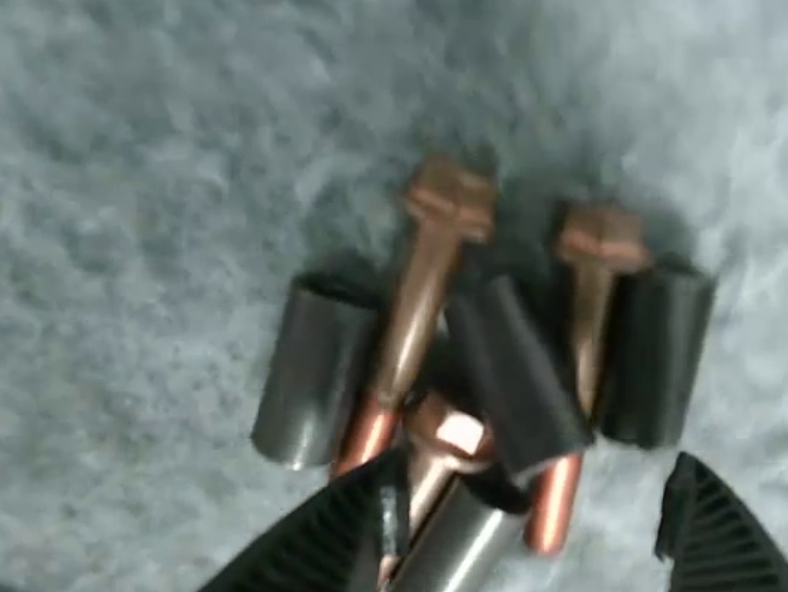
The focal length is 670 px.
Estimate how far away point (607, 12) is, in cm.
12.7
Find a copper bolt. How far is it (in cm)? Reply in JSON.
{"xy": [602, 246], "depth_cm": 12.6}
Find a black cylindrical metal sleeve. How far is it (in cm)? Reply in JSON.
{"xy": [327, 327], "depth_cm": 13.2}
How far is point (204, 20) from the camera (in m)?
0.126
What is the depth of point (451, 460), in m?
0.136
